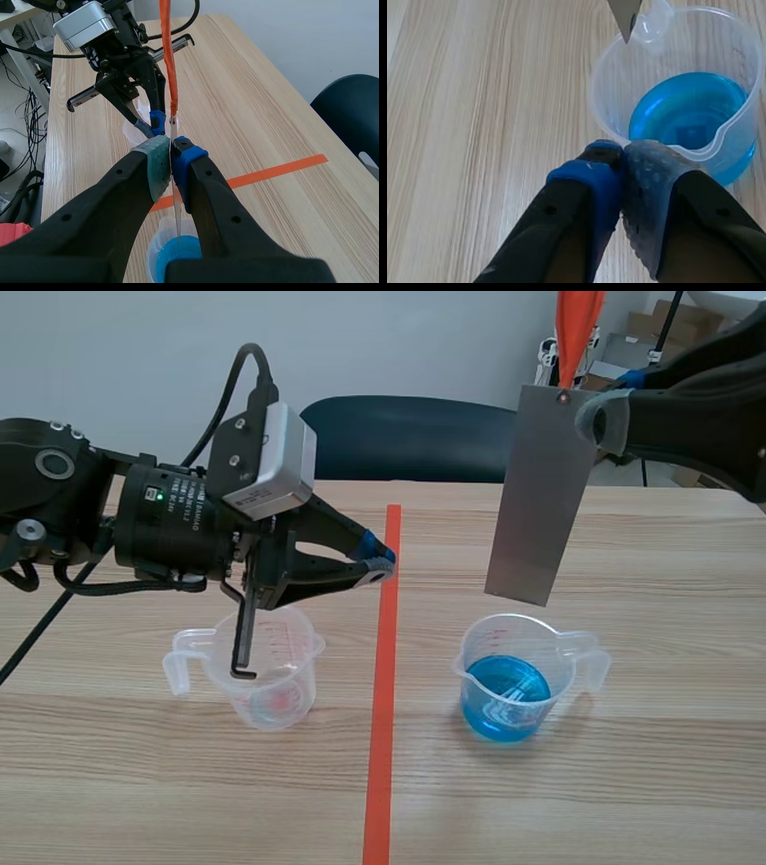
The distance from the surface at (648, 111) to the surface at (559, 217) is 8.8 inches.
Relative to the camera, the surface at (546, 261) sits at a depth of 3.0 inches.
The surface at (679, 239) sits 3.9 inches from the camera.
The camera is separated from the surface at (559, 217) by 3.5 inches.
Of the surface at (566, 208) and the surface at (664, 5), the one with the larger depth is the surface at (664, 5).
From where the picture was taken, the surface at (664, 97) is about 12.0 inches away.
From the viewpoint of this photo, the surface at (648, 111) is 12.0 inches away.
Taking depth into account, the surface at (679, 239) and the surface at (566, 208) are 1.1 inches apart.
